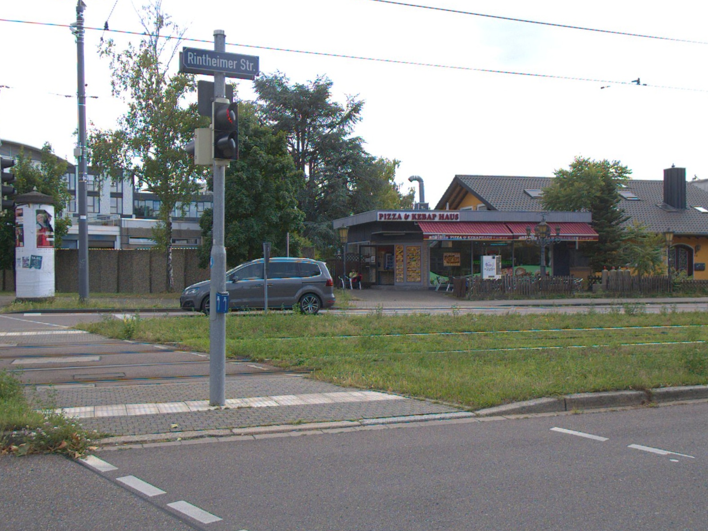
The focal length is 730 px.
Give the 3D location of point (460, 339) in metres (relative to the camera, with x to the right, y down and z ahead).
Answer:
(2.06, 1.38, 14.18)

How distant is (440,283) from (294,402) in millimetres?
30924

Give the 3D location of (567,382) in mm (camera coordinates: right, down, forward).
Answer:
(2499, 1302, 8533)

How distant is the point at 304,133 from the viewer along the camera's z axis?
6379 centimetres

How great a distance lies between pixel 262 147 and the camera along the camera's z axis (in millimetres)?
33286

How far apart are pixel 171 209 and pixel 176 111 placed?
15.6 feet

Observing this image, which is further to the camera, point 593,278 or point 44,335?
point 593,278

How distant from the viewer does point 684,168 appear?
4881cm

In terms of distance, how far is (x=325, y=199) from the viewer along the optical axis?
214 ft

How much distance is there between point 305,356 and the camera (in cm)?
1128

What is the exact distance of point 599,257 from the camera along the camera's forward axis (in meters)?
38.7

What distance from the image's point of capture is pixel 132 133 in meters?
35.7

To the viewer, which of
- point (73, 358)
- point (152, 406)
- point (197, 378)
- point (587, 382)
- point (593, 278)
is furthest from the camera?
point (593, 278)

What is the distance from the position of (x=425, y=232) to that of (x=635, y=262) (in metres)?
10.7

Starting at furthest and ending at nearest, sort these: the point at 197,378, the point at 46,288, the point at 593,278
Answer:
the point at 593,278
the point at 46,288
the point at 197,378

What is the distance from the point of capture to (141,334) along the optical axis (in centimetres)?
1475

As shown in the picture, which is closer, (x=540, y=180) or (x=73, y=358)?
(x=73, y=358)

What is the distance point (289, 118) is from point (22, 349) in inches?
1995

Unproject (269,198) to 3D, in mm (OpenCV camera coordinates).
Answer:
(-3792, -2832, 32413)

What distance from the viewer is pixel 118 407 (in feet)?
23.8

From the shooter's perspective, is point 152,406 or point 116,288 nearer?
point 152,406

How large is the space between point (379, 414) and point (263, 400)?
53.5 inches

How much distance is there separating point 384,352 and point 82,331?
7764 millimetres
